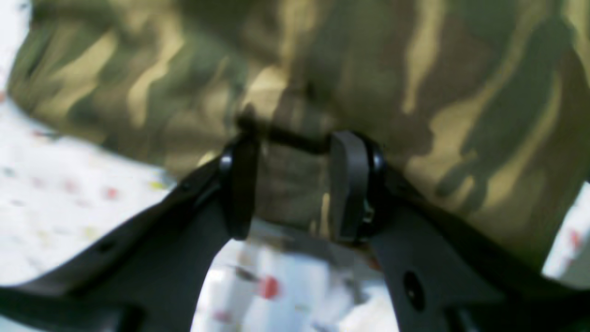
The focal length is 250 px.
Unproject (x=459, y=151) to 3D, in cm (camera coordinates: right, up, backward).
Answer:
(7.1, 0.8, -11.0)

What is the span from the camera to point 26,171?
5.77 inches

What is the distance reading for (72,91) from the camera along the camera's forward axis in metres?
0.12

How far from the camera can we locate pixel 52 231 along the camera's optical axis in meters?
0.15

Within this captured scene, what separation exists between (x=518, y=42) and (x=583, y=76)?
31mm

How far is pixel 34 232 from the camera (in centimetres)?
15.2

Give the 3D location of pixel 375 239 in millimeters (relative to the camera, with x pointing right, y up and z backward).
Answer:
(28, -26, -92)

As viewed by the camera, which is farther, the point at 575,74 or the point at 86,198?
the point at 86,198

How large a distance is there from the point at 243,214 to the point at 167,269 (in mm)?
36

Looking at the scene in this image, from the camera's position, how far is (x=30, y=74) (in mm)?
126

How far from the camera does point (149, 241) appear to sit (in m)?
0.06

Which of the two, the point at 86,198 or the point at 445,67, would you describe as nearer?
the point at 445,67

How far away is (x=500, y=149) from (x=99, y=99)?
187 mm

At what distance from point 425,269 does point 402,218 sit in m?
0.01

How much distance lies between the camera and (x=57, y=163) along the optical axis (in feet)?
0.47

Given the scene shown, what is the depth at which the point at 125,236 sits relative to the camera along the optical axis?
2.41 inches

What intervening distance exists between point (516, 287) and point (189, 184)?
0.294ft

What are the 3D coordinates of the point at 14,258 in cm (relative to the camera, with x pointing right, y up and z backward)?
(-18.5, -5.8, -15.8)

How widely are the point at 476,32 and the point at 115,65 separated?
0.16 m

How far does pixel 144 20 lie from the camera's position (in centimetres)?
11.4
